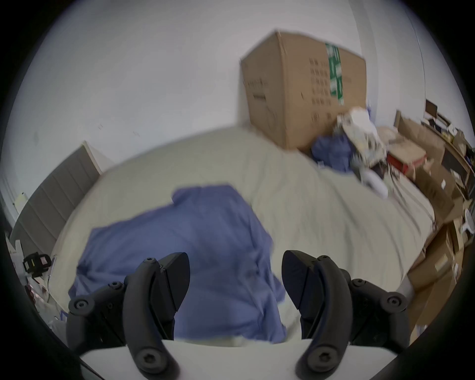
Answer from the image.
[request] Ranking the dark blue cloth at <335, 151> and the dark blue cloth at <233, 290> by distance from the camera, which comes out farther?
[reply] The dark blue cloth at <335, 151>.
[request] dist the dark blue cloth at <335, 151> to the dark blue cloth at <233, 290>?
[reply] Roughly 52.8 centimeters.
